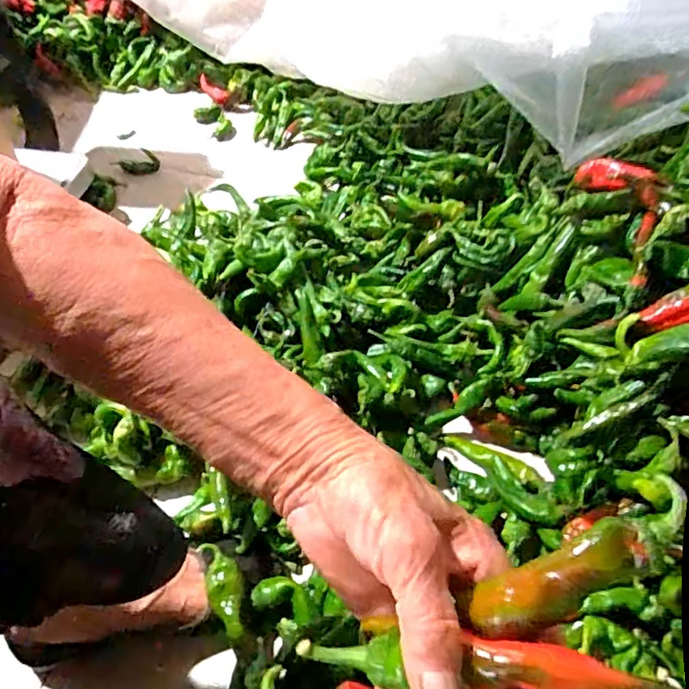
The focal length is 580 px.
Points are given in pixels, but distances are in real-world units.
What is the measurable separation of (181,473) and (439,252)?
0.394 m

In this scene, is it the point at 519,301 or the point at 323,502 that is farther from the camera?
the point at 519,301

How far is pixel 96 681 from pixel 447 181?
0.678 meters

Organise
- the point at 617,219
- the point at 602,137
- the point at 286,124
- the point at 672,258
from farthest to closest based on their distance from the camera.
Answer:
the point at 286,124 → the point at 602,137 → the point at 617,219 → the point at 672,258

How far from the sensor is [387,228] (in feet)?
2.600

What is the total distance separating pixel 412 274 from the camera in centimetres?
72.8

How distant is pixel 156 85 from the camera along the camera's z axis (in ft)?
3.743

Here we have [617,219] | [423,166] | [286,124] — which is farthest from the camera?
[286,124]

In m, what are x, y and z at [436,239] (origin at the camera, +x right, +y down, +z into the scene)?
(0.115, -0.132, 0.728)

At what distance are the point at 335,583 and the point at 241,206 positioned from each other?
2.361ft

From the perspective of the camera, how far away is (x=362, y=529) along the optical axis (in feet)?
0.798

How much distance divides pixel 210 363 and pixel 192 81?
3.334ft

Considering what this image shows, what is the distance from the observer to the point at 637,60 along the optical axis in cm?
65.2

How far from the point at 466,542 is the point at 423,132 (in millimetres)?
707

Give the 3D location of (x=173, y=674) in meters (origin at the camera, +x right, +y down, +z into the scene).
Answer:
(-0.151, 0.292, 0.513)

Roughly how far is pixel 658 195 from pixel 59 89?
1.100 metres

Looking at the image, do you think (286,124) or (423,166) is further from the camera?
(286,124)

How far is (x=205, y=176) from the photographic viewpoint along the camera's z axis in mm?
992

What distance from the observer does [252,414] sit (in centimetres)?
27.1

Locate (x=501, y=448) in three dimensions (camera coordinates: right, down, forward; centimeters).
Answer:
(17.0, 11.3, 62.8)

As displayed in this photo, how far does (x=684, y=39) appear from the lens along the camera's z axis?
615mm

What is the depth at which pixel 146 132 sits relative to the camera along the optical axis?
1.083 meters

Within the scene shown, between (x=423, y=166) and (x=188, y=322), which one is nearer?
(x=188, y=322)
